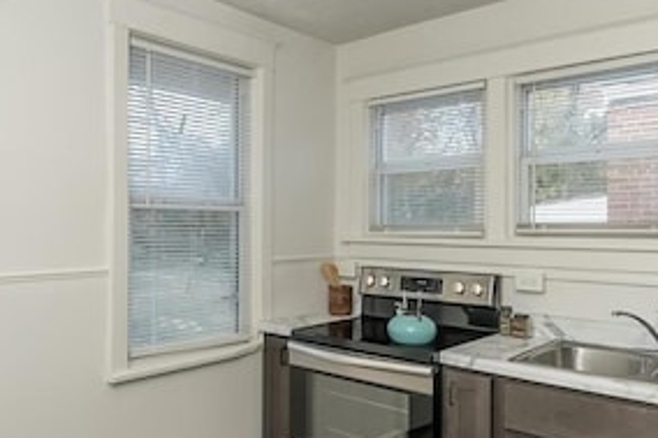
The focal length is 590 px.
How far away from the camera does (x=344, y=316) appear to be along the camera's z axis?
10.9 ft

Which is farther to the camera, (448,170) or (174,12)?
(448,170)

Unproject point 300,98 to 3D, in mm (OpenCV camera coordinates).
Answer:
(-182, -670, 3272)

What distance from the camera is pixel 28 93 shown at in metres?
2.06

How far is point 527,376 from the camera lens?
86.0 inches

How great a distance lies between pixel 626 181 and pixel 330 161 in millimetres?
1521

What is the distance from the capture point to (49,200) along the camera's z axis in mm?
2120

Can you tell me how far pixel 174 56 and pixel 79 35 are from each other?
18.9 inches

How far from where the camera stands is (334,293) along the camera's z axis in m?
3.35

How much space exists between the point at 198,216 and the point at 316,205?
83 centimetres

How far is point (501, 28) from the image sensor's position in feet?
9.53

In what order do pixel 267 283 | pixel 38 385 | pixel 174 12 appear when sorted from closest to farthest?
pixel 38 385 → pixel 174 12 → pixel 267 283

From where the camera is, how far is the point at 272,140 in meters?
3.07

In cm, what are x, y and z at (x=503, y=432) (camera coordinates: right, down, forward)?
(63, 79, 224)

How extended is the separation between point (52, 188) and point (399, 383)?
156cm

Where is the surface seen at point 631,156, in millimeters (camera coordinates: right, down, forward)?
(1265, -266, 2640)

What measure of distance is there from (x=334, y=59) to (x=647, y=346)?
2.17 metres

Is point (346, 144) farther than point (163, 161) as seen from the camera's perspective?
Yes

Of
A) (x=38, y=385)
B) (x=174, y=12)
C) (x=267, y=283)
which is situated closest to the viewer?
(x=38, y=385)

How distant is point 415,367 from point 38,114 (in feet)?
5.72

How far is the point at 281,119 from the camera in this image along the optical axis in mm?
3147

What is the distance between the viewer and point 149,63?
2.50m
